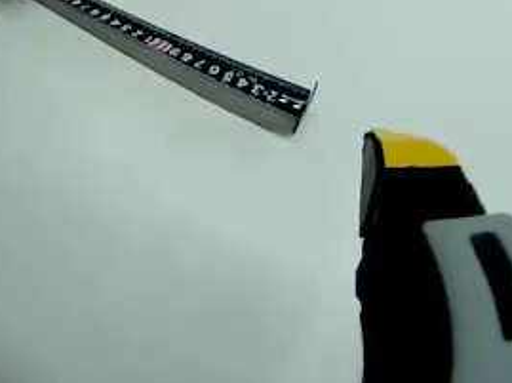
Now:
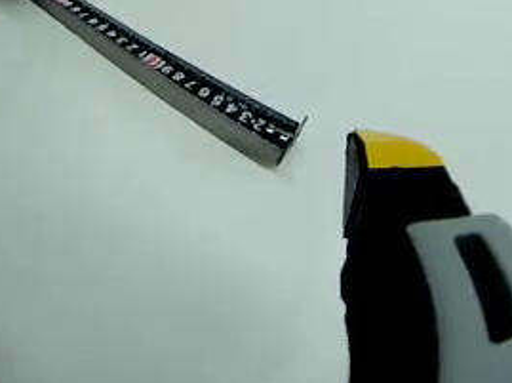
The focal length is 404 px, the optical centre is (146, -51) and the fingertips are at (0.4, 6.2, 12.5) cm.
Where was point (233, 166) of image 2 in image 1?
[244, 140]
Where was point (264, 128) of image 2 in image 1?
[276, 99]
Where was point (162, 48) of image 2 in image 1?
[168, 32]
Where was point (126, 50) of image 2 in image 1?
[132, 37]
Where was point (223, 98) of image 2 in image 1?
[233, 73]
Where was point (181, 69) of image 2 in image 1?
[189, 50]
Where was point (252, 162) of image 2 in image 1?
[265, 133]
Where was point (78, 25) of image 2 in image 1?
[80, 17]
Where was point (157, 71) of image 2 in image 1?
[164, 54]
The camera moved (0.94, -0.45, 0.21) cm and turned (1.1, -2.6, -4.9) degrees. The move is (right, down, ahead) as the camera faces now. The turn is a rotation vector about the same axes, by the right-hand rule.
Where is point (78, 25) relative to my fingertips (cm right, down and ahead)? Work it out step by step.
Match in image 1: (80, 17)
Lens distortion: too large to triangulate
Depth ≈ 28.5 cm
Right of the camera ≈ -4.9 cm
Down from the camera ≈ 5.5 cm
Offset = (right, down, depth) - fingertips = (-4.9, 5.5, 28.5) - (0.4, 6.2, 12.5) = (-5.3, -0.7, 16.0) cm
If I closed now, would that point be between the fingertips? no
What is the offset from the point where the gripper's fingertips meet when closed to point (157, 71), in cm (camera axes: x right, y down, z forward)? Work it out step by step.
Match in image 1: (164, 54)
Lens distortion: small
With the camera's turn undone = (164, 54) rotated by (-1.1, 2.6, 4.9) degrees = (173, 65)
Parallax in x = 173 - 157 = 16 px
Pixels from centre = 173 - 146 = 27 px
Depth = (focal length · move right - pixels from centre · move ahead) / parallax = (404 · 0.94 - 27 · 0.21) / 16 = (379.76 - 5.67) / 16 = 374.09 / 16 = 23.4 cm
Right of the camera ≈ 0.6 cm
Down from the camera ≈ 7.3 cm
Offset = (right, down, depth) - fingertips = (0.6, 7.3, 23.4) - (0.4, 6.2, 12.5) = (0.2, 1.1, 10.9) cm
If I closed now, would that point be between the fingertips? no
